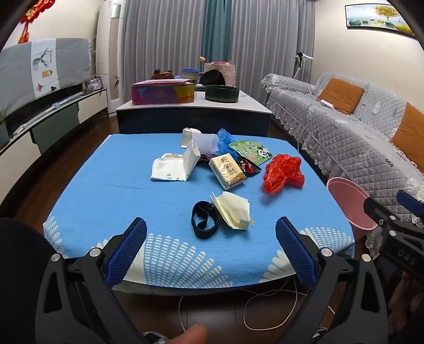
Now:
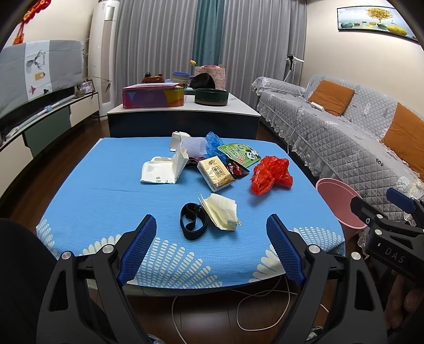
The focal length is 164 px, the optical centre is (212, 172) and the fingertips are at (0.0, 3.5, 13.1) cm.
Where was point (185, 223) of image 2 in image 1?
[196, 222]
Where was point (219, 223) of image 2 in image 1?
[231, 222]
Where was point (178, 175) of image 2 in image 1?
[189, 172]
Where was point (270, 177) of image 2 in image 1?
[282, 176]
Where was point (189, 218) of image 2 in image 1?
[201, 216]
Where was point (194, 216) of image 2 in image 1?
[206, 214]
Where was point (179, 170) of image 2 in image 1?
[190, 167]
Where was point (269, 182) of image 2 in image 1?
[281, 181]
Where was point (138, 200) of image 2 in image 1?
[149, 198]
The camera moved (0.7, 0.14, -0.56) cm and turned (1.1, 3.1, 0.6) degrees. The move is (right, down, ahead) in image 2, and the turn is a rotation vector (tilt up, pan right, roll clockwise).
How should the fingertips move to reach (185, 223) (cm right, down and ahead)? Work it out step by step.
Match in image 1: (196, 222)
Lens distortion: small
With the camera's turn undone = (196, 222) rotated by (-1.1, -3.1, -0.6) degrees = (187, 226)
Parallax in y = 226 - 223 = 3 px, too small to triangulate
Depth ≈ 26.9 cm
Right of the camera ≈ -4.7 cm
Down from the camera ≈ 8.8 cm
Offset = (right, down, depth) - fingertips = (-4.7, 8.8, 26.9) - (0.0, 3.5, 13.1) = (-4.7, 5.3, 13.8) cm
Between the fingers? no
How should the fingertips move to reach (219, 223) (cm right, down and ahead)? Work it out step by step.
Match in image 1: (231, 222)
Lens distortion: small
With the camera's turn undone = (231, 222) rotated by (-1.1, -3.1, -0.6) degrees = (223, 225)
Parallax in x = 223 - 219 = 4 px, too small to triangulate
Depth ≈ 25.4 cm
Right of the camera ≈ 1.1 cm
Down from the camera ≈ 8.2 cm
Offset = (right, down, depth) - fingertips = (1.1, 8.2, 25.4) - (0.0, 3.5, 13.1) = (1.1, 4.7, 12.3) cm
Between the fingers? no
